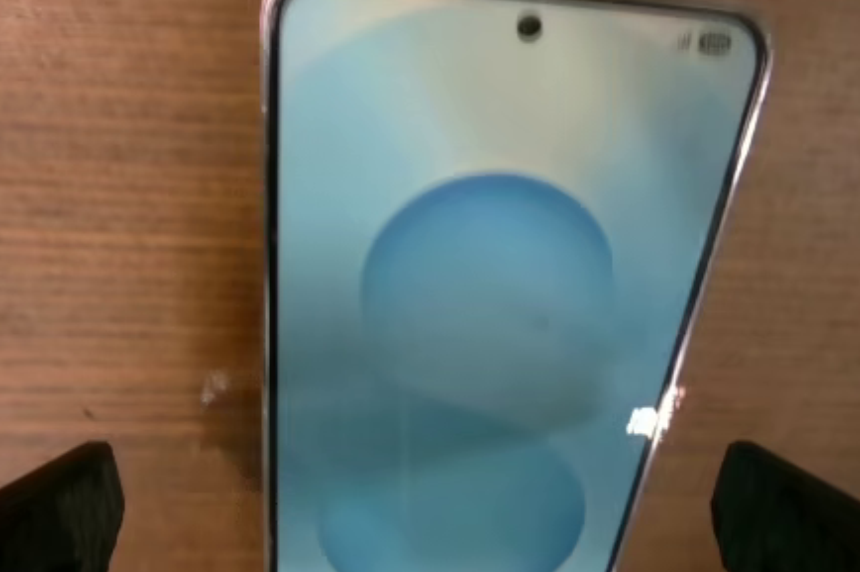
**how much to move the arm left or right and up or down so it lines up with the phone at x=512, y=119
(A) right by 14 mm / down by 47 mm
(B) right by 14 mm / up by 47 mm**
(B) right by 14 mm / up by 47 mm

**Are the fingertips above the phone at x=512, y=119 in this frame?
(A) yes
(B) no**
(B) no

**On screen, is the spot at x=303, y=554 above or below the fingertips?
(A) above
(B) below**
(B) below

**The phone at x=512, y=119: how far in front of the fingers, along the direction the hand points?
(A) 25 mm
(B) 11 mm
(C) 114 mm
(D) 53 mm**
(A) 25 mm

